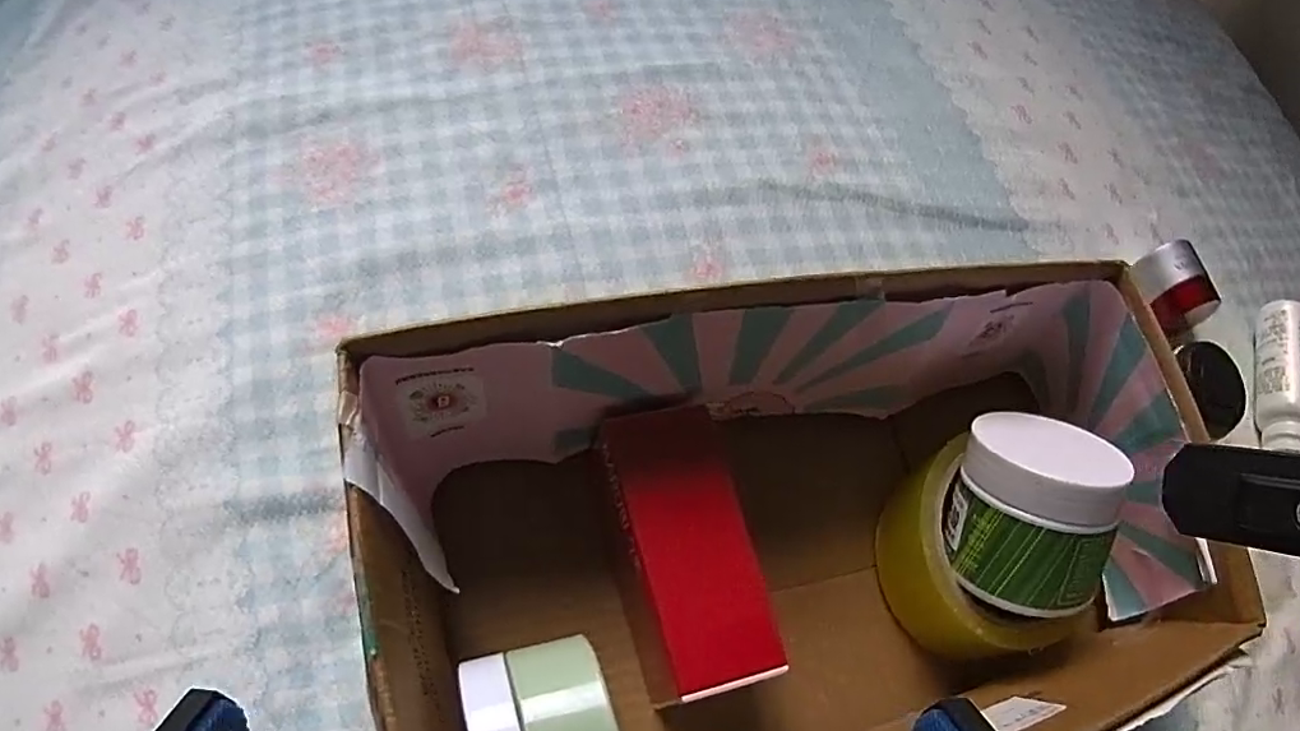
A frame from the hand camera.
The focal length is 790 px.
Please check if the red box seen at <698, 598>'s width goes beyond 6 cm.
No

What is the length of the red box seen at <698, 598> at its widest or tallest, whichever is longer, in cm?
Around 10.2 cm long.

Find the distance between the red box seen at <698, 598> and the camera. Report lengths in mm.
Maybe 264 mm.

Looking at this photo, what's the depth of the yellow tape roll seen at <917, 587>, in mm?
The camera is 286 mm from the yellow tape roll seen at <917, 587>.

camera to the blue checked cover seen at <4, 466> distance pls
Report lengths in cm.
It's roughly 30.0 cm from the lens.

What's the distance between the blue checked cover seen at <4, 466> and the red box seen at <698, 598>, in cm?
That's roughly 32.0 cm.

